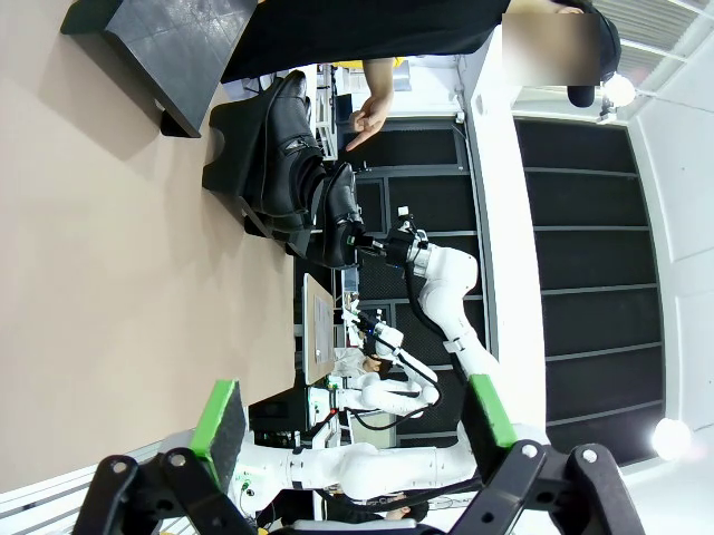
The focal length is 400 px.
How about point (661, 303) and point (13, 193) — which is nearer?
point (13, 193)

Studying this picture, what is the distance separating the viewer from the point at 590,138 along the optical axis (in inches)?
174.76

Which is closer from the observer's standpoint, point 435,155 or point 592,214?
point 592,214

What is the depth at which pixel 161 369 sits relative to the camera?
45.3cm

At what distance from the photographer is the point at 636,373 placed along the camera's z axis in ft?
12.630

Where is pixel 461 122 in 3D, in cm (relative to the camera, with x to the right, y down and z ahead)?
(140.6, -203.1, 503.3)

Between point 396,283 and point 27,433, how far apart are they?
4.645m

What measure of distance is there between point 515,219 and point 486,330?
130.5 centimetres

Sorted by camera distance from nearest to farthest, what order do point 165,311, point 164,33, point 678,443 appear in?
point 164,33 < point 165,311 < point 678,443

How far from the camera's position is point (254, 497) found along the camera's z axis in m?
0.924

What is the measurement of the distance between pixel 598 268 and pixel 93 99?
16.154 ft

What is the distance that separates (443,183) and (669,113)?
118.79 inches

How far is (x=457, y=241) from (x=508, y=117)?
170.7 cm

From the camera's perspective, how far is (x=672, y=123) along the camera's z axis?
3339 millimetres

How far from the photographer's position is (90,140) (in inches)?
12.62

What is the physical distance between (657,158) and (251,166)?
506.3 cm

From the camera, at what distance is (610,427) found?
3.794 m

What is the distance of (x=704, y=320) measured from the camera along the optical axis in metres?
3.025

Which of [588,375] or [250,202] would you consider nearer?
[250,202]

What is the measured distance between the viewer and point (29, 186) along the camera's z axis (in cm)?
24.2

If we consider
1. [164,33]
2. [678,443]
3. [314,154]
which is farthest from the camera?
[678,443]

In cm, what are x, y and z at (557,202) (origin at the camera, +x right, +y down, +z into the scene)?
(239.2, -85.1, 436.0)

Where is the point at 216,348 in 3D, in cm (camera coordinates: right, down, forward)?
(-23.1, 12.4, 63.8)
